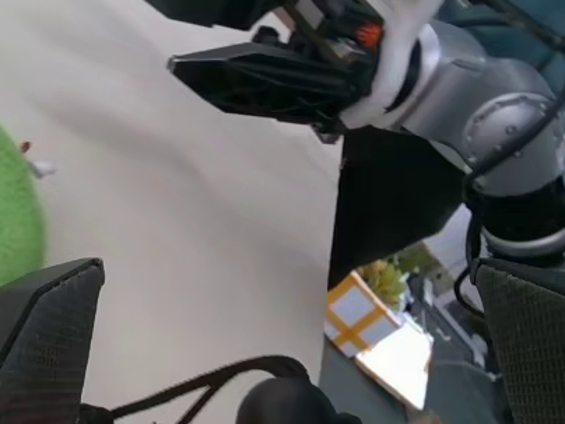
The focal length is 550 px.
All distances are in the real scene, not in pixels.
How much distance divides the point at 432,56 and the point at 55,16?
0.637 feet

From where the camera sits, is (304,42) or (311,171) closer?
(304,42)

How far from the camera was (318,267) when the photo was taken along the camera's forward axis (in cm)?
33.7

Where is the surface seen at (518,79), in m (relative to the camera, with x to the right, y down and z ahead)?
(0.119, -0.068, 0.292)

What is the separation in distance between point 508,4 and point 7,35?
21.0cm

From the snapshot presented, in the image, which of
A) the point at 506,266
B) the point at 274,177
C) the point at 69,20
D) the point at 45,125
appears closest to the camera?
the point at 506,266

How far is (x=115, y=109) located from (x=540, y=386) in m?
0.241

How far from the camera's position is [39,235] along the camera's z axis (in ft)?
0.599

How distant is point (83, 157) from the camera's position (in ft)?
0.757

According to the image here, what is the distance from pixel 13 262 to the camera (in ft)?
0.551

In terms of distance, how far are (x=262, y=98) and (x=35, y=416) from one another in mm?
200

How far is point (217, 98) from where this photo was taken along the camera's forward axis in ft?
0.833

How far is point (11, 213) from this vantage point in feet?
0.579

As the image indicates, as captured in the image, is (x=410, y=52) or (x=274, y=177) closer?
(x=410, y=52)

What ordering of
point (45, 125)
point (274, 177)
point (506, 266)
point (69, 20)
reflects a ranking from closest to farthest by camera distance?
1. point (506, 266)
2. point (45, 125)
3. point (69, 20)
4. point (274, 177)

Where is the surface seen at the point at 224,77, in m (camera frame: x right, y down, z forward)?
(-0.025, -0.058, 0.238)

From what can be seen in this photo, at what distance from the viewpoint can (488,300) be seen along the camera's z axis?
101mm

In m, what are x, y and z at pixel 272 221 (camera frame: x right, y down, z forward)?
(-0.007, 0.006, 0.329)

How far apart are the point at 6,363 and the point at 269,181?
300 millimetres

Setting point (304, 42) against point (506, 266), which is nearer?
point (506, 266)

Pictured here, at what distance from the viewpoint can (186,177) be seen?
28.9 centimetres

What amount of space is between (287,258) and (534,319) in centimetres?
23.5

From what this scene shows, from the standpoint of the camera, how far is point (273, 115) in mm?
263
